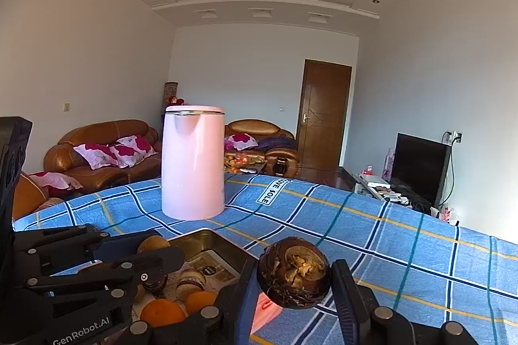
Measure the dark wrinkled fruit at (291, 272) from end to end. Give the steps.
Real span ≈ 3.3 cm
Edge pixels: (258, 272), (329, 272)
Span in pixels = 329 − 258 = 71 px
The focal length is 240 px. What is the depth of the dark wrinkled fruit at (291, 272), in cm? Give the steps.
Distance from the camera = focal length × real span / span in pixels = 240 × 3.3 / 71 = 11.2 cm
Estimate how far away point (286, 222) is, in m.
0.46
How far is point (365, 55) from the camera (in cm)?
342.1
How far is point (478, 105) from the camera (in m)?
1.15
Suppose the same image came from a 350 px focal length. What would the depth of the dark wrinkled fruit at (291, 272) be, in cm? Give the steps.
Distance from the camera = focal length × real span / span in pixels = 350 × 3.3 / 71 = 16.3 cm
